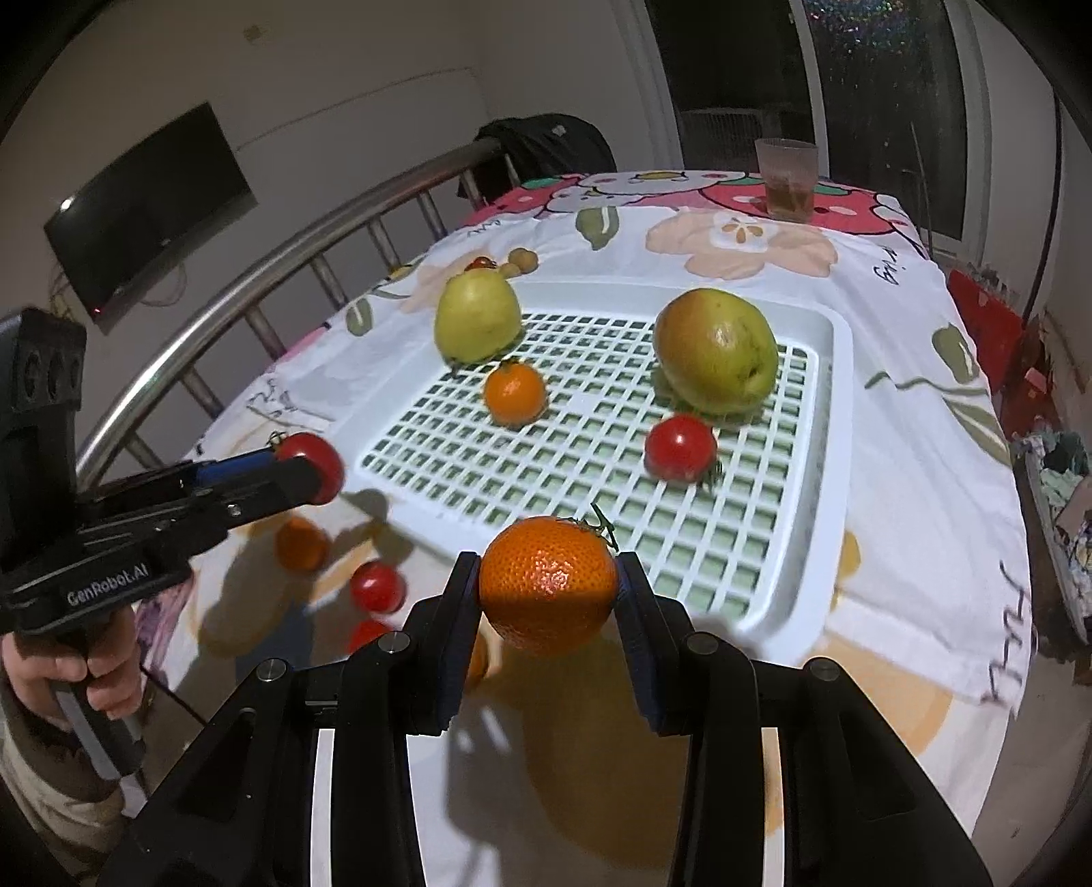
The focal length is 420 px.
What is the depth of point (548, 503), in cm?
21.3
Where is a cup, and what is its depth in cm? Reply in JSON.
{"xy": [786, 161], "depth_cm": 35.8}
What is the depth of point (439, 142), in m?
1.642
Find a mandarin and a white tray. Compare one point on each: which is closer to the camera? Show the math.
Mandarin: at (547, 577), depth ≈ 9.8 cm
White tray: at (749, 553), depth ≈ 16.5 cm
Comparison: 9.8 < 16.5
Answer: mandarin
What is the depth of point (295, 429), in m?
0.360
